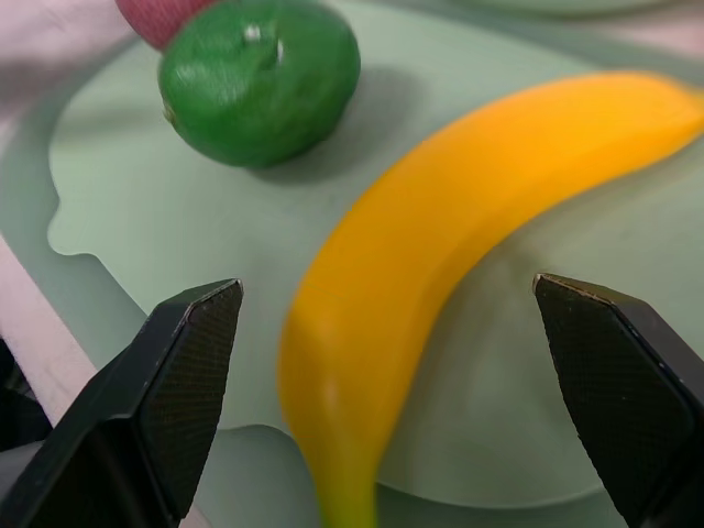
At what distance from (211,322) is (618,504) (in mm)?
76

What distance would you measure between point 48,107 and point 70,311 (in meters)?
0.140

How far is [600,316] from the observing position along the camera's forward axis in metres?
0.075

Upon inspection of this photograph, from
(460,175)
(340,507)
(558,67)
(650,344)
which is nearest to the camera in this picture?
(650,344)

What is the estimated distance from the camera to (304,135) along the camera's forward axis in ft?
0.461

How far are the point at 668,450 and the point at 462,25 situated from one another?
0.175m

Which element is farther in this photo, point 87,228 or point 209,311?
point 87,228

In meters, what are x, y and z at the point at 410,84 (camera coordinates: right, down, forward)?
(0.025, -0.071, 0.169)

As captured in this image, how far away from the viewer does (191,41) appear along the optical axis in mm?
128

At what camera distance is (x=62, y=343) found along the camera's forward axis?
142 mm

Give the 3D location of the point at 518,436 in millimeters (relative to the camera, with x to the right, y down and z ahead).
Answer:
(40, 40, 99)

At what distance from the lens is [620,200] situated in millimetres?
119

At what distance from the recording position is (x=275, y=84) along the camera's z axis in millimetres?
127

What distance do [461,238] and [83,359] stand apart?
12.3 cm

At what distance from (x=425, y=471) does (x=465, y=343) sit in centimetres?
3.0

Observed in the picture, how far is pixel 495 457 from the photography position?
0.095m

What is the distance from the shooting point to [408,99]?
0.165 meters

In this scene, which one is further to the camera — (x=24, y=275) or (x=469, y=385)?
(x=24, y=275)

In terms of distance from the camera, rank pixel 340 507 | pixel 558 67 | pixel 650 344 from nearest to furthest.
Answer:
pixel 650 344
pixel 340 507
pixel 558 67

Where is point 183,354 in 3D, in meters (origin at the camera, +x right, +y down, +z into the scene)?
(-0.026, 0.014, 0.068)

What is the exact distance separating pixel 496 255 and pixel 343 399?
0.188 feet

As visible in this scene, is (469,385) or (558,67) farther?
(558,67)

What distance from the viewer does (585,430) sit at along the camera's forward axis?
0.079 meters
